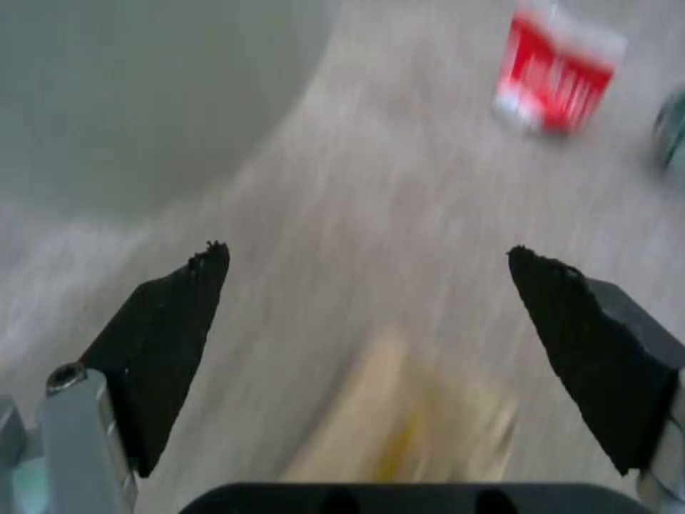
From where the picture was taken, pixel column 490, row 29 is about 62.1 cm away.
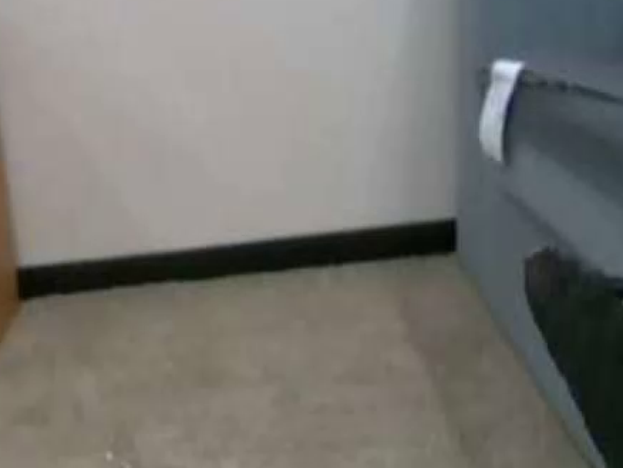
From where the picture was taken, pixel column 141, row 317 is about 117.0 cm away.
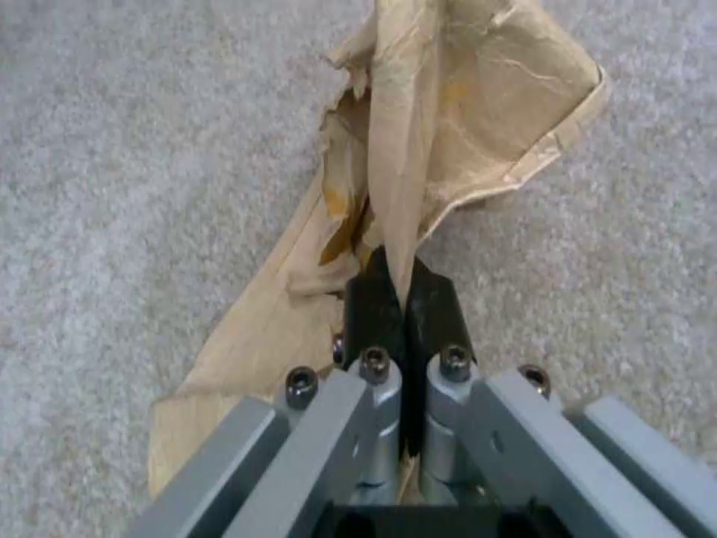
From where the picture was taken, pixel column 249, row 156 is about 17.0 cm away.
